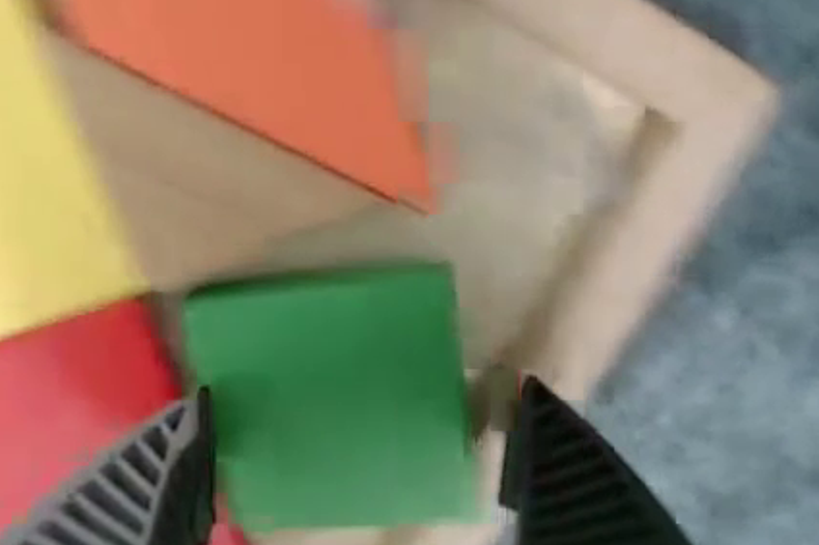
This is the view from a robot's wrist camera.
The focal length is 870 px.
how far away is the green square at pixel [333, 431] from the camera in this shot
about 12.0 cm
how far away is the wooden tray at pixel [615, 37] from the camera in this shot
about 10.6 cm
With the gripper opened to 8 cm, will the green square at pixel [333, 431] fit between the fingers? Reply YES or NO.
YES
